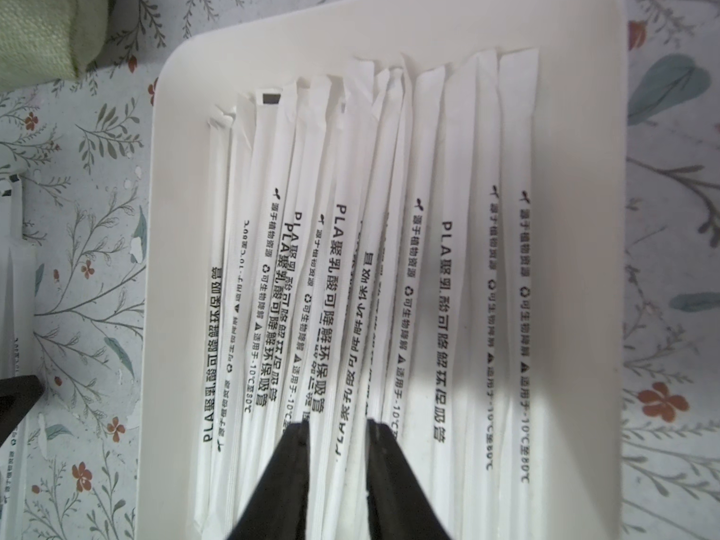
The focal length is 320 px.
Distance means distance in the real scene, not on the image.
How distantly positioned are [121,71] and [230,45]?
124 millimetres

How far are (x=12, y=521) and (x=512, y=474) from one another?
35.4cm

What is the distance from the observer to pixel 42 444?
21.9 centimetres

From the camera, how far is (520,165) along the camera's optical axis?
0.144 meters

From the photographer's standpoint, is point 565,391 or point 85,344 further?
point 85,344

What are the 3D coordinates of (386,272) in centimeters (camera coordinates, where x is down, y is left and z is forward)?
(0.1, -1.2, 14.9)

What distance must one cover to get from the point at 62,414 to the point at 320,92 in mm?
273

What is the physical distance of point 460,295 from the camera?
0.145 m

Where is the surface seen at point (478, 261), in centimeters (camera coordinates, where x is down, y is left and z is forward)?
(-0.4, -5.2, 14.7)

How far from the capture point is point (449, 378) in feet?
0.483

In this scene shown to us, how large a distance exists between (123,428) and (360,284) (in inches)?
7.41

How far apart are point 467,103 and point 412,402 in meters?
0.132

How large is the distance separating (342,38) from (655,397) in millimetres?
191

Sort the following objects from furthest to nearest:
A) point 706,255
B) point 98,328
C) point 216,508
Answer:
point 98,328, point 216,508, point 706,255

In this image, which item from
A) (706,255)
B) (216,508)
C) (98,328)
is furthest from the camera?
(98,328)

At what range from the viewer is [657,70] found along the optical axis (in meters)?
0.137

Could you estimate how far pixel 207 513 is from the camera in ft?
0.557

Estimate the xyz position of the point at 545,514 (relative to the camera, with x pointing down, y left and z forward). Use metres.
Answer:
(0.095, -0.076, 0.140)

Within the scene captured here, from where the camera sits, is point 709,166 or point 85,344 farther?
point 85,344

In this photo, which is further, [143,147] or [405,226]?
[143,147]

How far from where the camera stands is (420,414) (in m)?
0.155

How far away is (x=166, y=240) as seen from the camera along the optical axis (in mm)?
148

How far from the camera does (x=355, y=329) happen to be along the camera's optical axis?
0.504 ft
